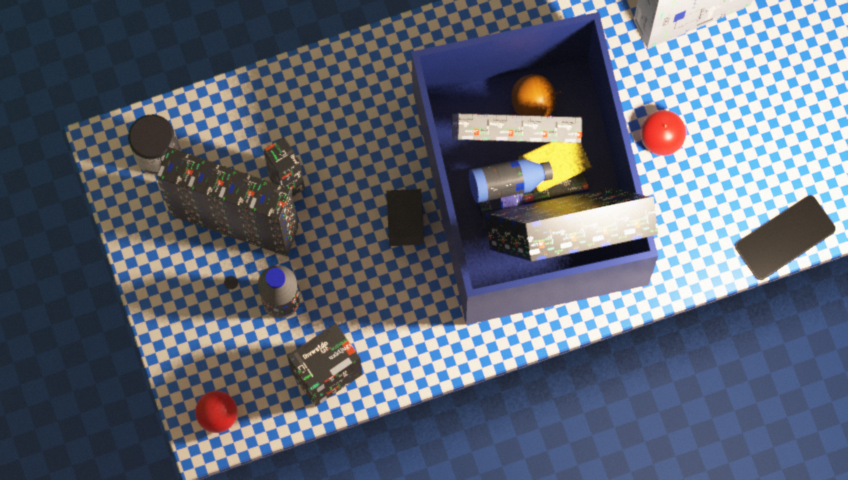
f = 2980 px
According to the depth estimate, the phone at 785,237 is 4.8 metres from the camera.
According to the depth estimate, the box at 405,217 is 4.7 metres from the camera.
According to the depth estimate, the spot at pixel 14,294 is 5.7 metres from the camera.
